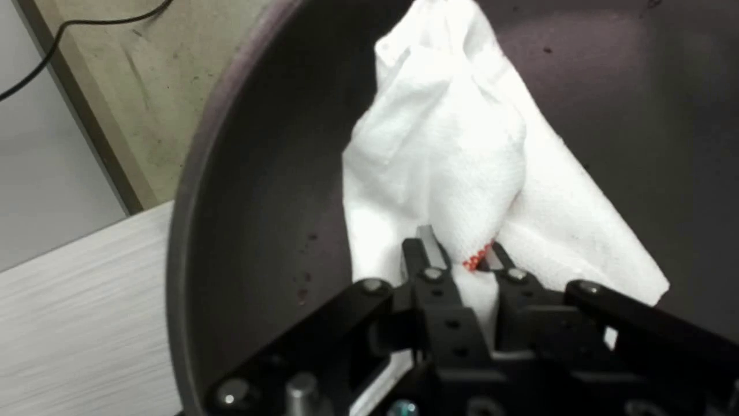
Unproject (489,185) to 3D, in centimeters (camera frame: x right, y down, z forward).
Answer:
(3.9, -0.8, 13.6)

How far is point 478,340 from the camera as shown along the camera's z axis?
0.308 ft

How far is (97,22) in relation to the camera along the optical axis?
1.076 metres

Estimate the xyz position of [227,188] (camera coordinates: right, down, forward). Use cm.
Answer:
(-5.0, -0.7, 14.9)

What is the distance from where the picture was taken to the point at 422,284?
0.125 m

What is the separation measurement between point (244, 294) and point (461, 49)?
0.130 meters

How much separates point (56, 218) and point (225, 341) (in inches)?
40.37

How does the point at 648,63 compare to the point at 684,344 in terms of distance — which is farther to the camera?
the point at 648,63

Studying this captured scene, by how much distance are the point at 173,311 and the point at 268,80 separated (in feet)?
0.285

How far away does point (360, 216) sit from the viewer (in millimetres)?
167

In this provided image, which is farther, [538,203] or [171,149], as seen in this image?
[171,149]

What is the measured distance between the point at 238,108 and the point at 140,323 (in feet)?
0.448

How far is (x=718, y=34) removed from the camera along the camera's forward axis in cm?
16.2

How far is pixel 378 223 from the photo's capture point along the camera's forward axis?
0.165 m

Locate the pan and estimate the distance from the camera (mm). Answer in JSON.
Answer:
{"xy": [623, 115], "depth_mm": 173}

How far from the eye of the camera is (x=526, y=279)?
12.9 cm

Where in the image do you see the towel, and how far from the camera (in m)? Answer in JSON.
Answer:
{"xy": [444, 138], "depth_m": 0.142}

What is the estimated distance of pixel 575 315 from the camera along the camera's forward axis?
103mm

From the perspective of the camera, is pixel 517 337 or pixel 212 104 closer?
pixel 517 337
